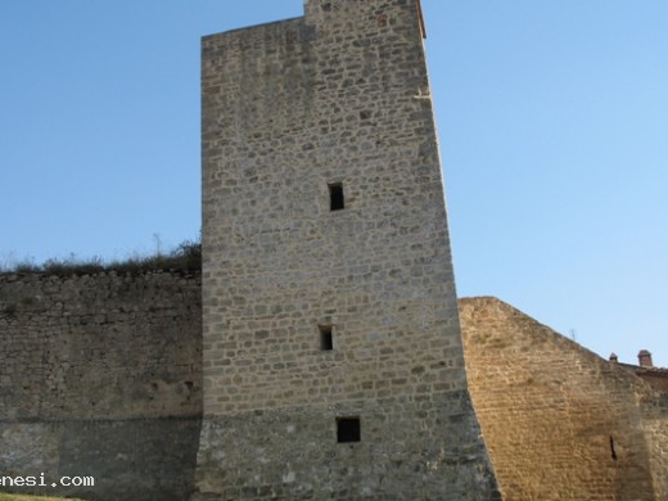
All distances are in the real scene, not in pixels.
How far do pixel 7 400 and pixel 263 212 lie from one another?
17.8 feet

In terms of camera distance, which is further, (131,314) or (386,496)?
(131,314)

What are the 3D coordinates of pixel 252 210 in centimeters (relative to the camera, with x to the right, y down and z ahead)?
(-113, -56, 1176)

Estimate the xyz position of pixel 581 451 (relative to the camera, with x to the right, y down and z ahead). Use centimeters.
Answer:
(374, 304, 1304)

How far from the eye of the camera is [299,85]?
12147mm

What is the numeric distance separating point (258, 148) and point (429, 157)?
2.40 meters

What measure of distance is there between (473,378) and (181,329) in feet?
15.6

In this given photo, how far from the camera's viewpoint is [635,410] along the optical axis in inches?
513

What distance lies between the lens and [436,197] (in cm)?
1136

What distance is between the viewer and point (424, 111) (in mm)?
11729

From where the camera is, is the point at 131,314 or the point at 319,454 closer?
the point at 319,454

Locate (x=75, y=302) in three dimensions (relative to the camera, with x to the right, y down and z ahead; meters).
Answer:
(-4.30, 0.86, 14.07)

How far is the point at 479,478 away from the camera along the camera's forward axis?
32.5 feet

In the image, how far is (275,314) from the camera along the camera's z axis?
11.2m

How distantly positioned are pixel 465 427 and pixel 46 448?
6739 millimetres

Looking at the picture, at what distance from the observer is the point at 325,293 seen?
11205 millimetres

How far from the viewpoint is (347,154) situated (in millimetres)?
11737

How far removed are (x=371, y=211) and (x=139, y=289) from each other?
15.5 ft

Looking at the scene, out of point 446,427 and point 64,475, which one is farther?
point 64,475

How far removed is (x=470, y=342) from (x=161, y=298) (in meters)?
5.10

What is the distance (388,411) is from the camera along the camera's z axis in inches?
414
